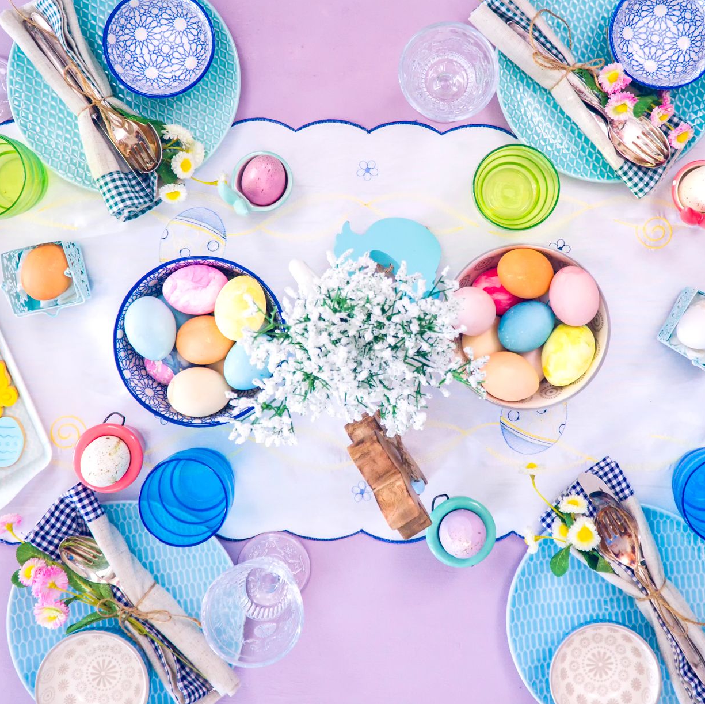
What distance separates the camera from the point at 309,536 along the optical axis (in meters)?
1.03

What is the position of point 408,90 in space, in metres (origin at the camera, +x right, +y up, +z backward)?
(0.09, 0.43, -1.01)

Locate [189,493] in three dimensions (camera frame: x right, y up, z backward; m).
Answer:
(-0.27, -0.23, -1.01)

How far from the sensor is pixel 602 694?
98 cm

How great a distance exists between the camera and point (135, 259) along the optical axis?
1030 millimetres

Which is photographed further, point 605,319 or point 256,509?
point 256,509

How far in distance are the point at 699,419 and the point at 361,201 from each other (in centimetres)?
65

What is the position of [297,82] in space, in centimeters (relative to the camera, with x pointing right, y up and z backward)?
(-9, 45, -103)

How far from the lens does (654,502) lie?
101 centimetres

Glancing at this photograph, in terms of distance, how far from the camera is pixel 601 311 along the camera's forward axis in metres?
0.88

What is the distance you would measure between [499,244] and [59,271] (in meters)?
0.70

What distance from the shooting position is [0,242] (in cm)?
104

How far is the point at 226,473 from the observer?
39.7 inches

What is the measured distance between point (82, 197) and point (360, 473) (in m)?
0.64

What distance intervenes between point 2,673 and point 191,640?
371 millimetres

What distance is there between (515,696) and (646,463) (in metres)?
0.45

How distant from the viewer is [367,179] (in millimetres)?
1014

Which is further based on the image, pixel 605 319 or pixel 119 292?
pixel 119 292

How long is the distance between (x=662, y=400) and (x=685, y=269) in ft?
0.71

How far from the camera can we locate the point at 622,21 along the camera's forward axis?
98cm
